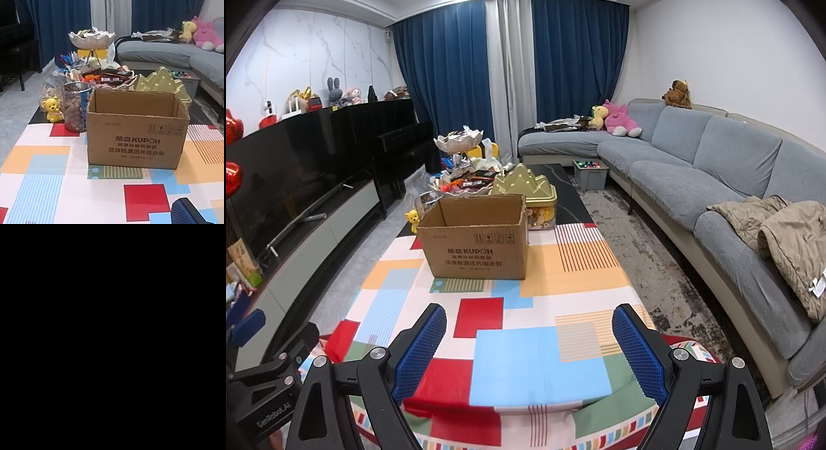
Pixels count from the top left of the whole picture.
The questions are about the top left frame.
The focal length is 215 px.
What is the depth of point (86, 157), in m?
0.58
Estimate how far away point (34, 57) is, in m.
2.75
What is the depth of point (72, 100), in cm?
63.3
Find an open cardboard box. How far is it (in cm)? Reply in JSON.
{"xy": [137, 131], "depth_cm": 46.7}
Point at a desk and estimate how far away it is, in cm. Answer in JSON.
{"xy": [106, 215], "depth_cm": 41.5}
